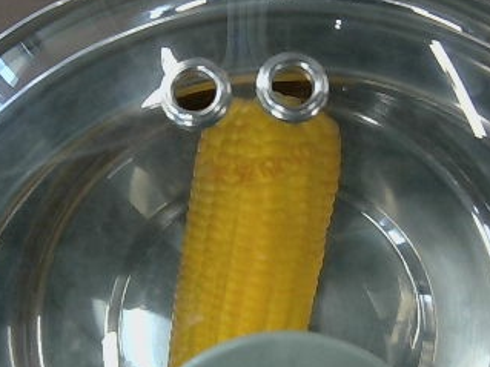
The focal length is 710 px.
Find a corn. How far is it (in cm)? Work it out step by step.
Position in the image: (264, 181)
Edge pixels: (187, 231), (323, 253)
Span in pixels = sqrt((323 - 187)^2 + (253 - 231)^2) = 138 px
True span: about 4.8 cm
Distance = focal length * true span / span in pixels = 710 * 4.8 / 138 = 24.7 cm
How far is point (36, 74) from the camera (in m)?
0.181
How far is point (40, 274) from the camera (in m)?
0.249
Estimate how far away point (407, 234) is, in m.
0.287
